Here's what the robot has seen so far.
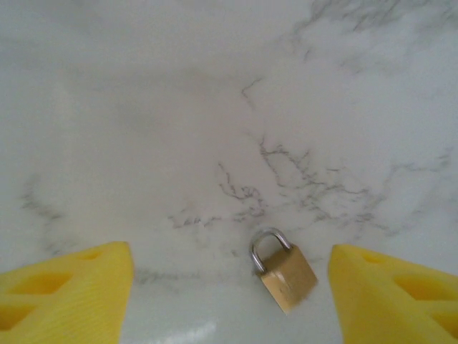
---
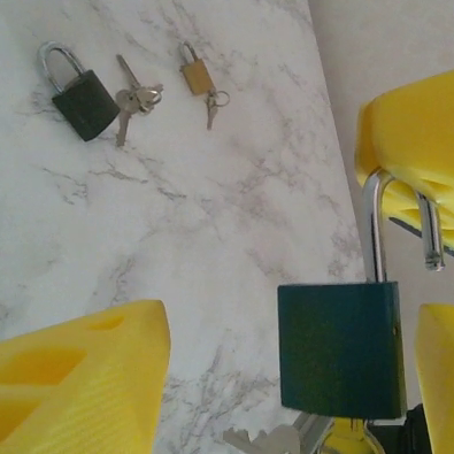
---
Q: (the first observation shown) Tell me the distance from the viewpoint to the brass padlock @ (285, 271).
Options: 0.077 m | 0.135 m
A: 0.135 m
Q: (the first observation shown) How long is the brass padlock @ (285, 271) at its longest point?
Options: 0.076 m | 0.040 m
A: 0.040 m
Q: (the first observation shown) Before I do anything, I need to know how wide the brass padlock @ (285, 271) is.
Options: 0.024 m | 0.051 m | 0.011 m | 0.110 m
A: 0.024 m
